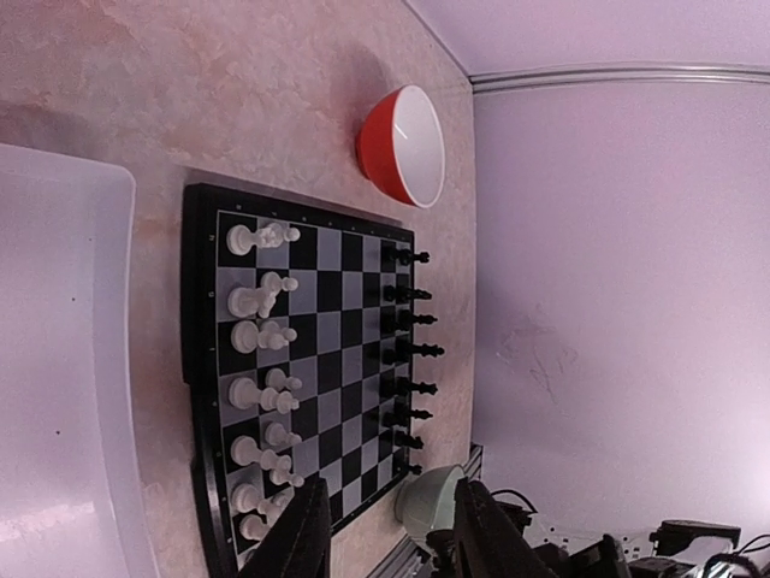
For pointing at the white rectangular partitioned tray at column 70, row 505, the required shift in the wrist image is down.
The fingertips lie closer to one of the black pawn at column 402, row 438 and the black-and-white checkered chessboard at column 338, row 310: the black-and-white checkered chessboard.
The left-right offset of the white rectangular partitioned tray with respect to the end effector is 159 mm left.
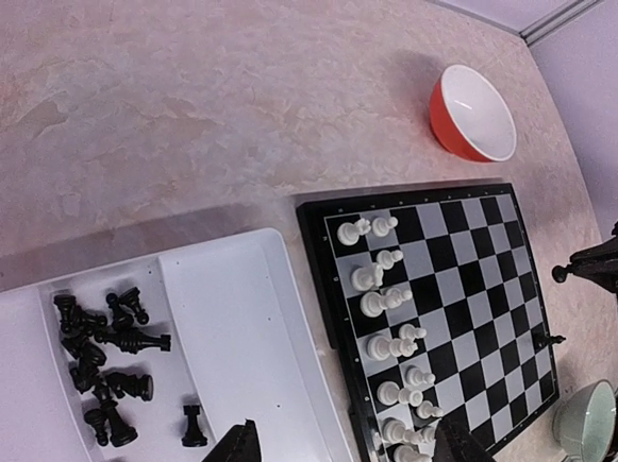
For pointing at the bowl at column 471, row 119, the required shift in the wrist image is up.
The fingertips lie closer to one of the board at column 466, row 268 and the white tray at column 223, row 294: the white tray.
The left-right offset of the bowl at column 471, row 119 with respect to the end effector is 154 mm right.
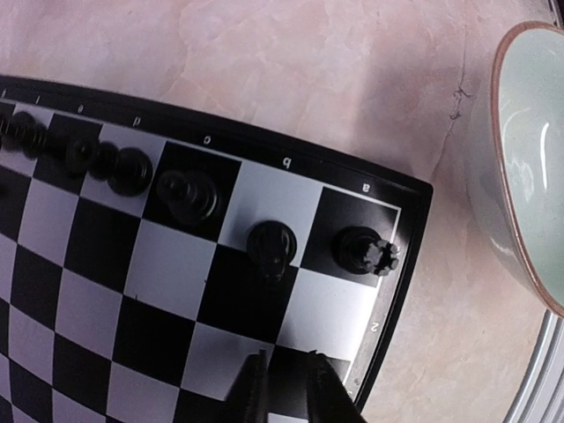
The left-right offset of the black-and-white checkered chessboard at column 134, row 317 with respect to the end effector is 60 mm left.
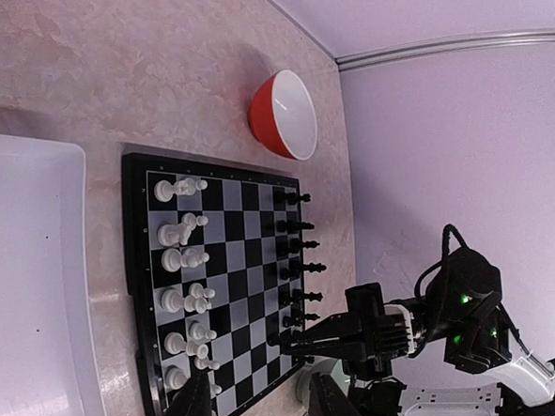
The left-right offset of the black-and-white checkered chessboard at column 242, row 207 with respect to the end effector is 14 mm left.
